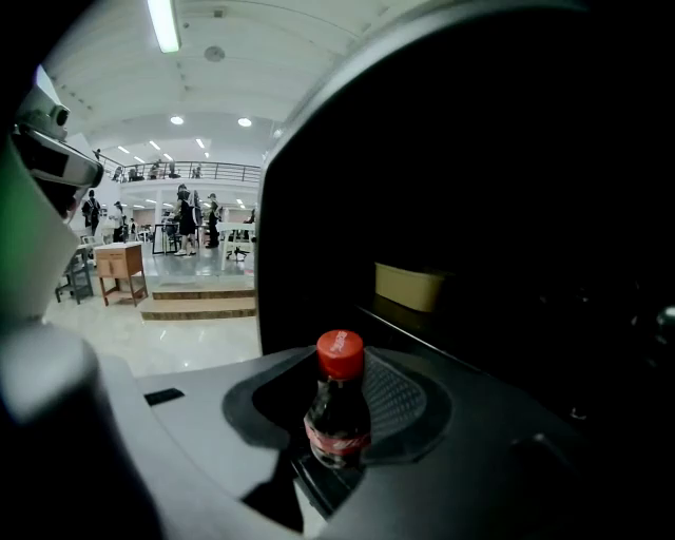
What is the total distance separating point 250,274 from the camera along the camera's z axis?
1955 millimetres

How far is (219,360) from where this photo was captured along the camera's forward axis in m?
0.951

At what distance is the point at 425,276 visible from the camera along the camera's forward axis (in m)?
0.165

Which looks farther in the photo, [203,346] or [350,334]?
[203,346]

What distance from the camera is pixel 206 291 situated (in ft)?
5.366

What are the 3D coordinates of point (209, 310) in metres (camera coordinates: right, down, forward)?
(-1.438, 0.447, 1.418)

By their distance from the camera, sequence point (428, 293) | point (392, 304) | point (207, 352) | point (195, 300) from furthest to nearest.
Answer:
point (195, 300)
point (207, 352)
point (392, 304)
point (428, 293)

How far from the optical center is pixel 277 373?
2.43 inches

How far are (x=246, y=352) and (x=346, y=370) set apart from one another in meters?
1.423

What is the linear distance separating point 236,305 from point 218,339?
541mm

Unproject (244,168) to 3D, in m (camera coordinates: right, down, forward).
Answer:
(-3.720, -3.901, 4.944)

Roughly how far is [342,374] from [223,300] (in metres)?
2.207

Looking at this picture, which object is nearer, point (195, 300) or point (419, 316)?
point (419, 316)

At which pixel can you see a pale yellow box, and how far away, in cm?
[409,285], 18.1 cm

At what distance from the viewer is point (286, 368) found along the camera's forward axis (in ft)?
0.223

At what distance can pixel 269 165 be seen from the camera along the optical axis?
0.554ft

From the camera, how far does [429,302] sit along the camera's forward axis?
0.556 feet

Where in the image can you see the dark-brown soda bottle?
[334, 405]

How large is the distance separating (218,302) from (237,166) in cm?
592.2
